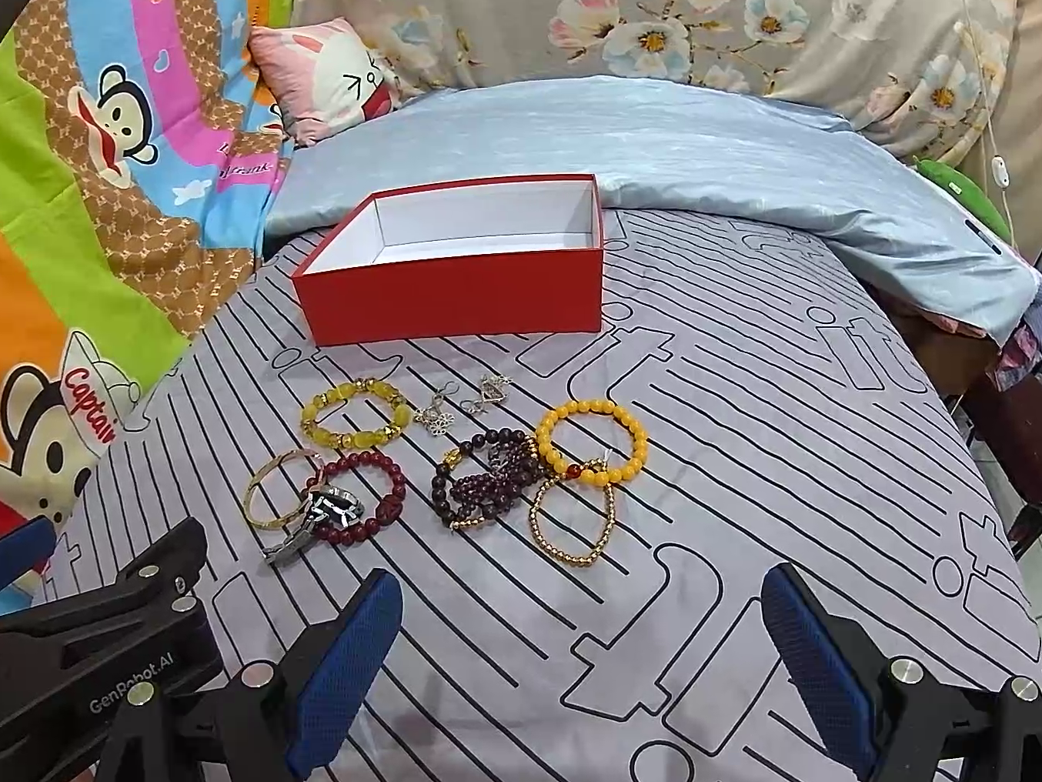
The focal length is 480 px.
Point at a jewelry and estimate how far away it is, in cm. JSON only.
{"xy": [552, 457], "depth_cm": 25.2}
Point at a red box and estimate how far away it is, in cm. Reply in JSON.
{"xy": [488, 255], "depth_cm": 28.6}
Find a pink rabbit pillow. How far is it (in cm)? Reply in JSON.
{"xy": [325, 78], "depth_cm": 69.3}
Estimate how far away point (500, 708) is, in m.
0.175
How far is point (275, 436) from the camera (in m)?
0.274
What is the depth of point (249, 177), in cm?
50.3
